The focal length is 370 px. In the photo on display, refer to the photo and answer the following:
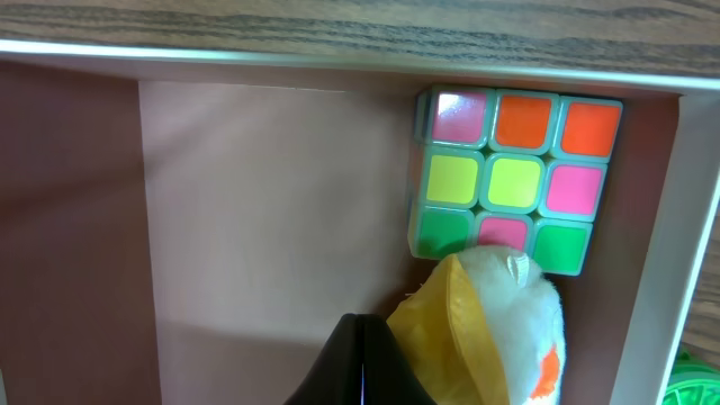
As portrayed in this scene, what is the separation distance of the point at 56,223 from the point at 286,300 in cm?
10.3

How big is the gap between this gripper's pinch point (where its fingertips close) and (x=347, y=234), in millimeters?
86

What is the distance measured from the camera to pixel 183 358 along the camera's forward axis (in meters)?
0.20

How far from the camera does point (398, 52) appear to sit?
6.31 inches

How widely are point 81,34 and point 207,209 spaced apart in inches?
3.88

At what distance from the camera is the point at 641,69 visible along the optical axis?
15.5 centimetres

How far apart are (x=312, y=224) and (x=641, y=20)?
0.17 m

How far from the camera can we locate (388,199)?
173mm

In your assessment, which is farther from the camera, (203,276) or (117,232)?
(203,276)

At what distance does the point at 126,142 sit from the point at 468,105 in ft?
0.48

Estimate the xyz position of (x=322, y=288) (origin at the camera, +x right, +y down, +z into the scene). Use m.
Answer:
(-0.018, 0.045, 0.186)

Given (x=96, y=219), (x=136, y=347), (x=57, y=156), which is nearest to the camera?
(x=57, y=156)

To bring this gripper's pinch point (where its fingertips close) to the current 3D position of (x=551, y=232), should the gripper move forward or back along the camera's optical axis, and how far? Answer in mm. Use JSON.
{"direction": "forward", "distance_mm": 26}

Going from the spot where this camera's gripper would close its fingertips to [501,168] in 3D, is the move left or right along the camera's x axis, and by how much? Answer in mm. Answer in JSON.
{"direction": "right", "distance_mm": 46}

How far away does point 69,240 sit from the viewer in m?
0.14

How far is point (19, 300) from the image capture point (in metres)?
0.12

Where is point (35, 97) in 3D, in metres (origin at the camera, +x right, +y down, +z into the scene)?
(-0.105, -0.034, 0.119)

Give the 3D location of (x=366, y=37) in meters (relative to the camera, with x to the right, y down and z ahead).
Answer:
(0.004, -0.072, 0.160)

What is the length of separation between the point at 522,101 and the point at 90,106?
0.16 metres

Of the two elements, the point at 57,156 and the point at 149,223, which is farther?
the point at 149,223

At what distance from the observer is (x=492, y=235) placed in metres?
0.12

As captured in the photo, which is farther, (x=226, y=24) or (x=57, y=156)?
(x=226, y=24)

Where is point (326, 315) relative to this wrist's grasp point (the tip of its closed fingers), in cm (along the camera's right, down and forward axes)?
(-1.5, 2.5, 9.5)

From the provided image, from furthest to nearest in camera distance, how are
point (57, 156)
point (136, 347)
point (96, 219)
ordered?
point (136, 347) > point (96, 219) > point (57, 156)

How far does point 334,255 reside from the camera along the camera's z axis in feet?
0.59

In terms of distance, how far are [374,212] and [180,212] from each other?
0.316 feet

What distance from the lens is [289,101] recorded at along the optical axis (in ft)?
0.55
